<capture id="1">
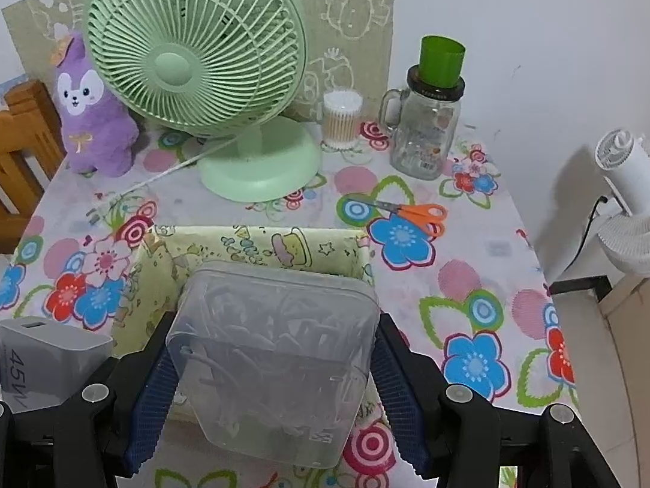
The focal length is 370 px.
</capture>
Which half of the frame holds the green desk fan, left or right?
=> Left
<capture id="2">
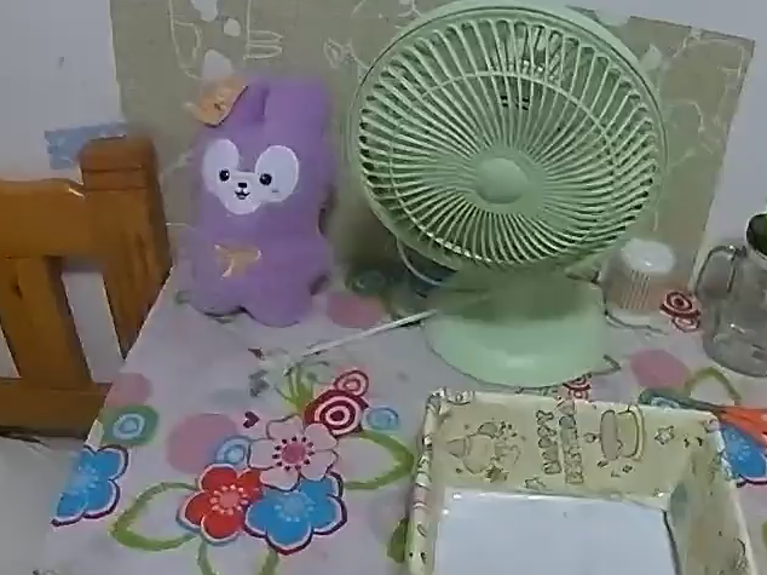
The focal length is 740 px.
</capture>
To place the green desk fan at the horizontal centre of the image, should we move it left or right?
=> Left
